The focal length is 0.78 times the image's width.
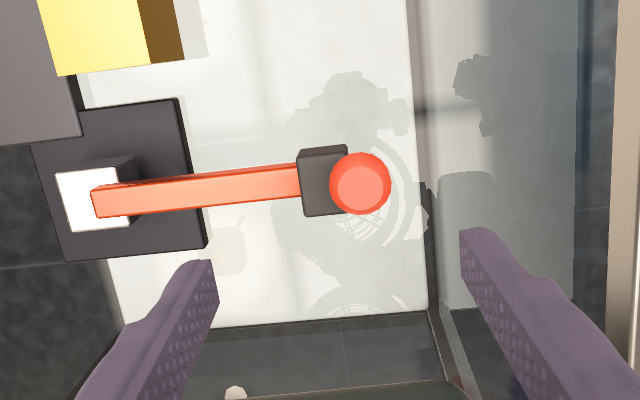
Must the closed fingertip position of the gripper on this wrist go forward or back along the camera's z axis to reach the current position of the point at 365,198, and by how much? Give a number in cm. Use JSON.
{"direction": "forward", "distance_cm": 5.4}

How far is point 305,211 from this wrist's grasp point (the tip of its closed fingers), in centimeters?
7.2

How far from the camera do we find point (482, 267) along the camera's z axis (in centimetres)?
13.7

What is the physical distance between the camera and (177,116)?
10.94 inches

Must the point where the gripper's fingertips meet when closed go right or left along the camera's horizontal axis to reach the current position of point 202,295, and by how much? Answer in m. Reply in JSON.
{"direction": "left", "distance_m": 0.041}

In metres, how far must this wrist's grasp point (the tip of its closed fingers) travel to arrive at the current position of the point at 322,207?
0.071

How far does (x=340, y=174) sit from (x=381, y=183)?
18 mm

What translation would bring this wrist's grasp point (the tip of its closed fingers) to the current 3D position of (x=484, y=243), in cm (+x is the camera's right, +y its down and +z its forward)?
(4.3, -0.9, -1.9)

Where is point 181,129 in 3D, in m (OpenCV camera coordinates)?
(-0.077, -0.039, 0.281)

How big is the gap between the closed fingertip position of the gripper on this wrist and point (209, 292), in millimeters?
42

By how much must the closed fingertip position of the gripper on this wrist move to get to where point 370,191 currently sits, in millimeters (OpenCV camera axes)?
(17, -26, 53)

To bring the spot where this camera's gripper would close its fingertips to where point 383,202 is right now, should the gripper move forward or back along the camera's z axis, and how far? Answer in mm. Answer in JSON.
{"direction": "forward", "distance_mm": 58}

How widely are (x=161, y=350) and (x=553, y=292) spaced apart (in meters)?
0.093

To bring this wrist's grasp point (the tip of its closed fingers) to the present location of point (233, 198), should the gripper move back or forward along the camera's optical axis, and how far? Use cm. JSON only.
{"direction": "forward", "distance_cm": 8.2}

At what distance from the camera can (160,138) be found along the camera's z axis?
0.922ft

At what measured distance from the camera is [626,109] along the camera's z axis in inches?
9.77

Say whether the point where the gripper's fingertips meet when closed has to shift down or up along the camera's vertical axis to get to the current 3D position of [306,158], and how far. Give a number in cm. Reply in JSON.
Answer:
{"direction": "up", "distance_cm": 4.1}

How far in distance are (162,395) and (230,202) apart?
14.2 cm

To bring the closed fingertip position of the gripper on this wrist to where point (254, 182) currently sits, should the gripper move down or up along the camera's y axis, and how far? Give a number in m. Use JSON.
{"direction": "up", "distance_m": 0.031}

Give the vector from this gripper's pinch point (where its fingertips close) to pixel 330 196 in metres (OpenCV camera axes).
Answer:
(0.000, -0.024, 0.066)
